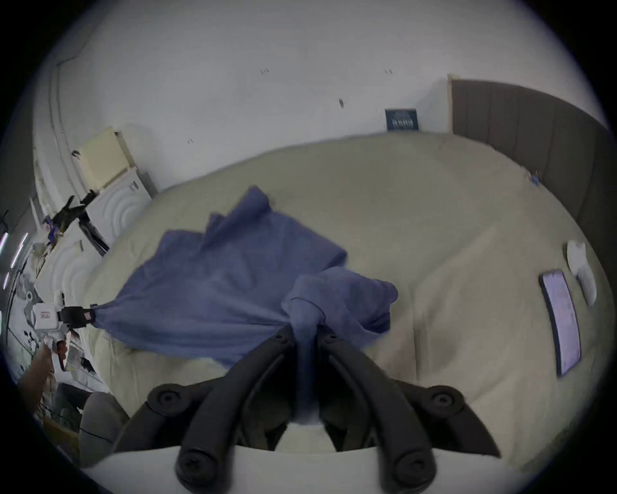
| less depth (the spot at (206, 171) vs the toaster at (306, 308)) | Can't see any toaster |
| shirt visible | 1 |
